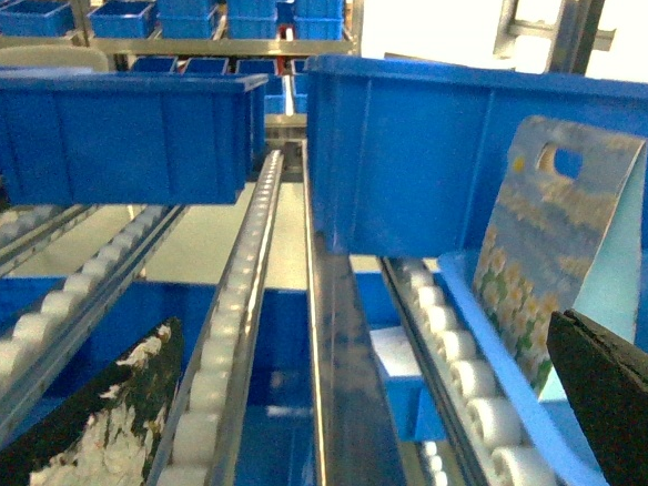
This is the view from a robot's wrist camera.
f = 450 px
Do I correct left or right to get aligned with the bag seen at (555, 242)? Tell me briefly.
The answer is right.
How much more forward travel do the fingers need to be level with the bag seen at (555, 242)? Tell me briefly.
15.2 centimetres in the pointing direction.
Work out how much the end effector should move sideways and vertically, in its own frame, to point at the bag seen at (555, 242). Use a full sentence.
The gripper should go 12.5 centimetres to the right and 7.4 centimetres down.
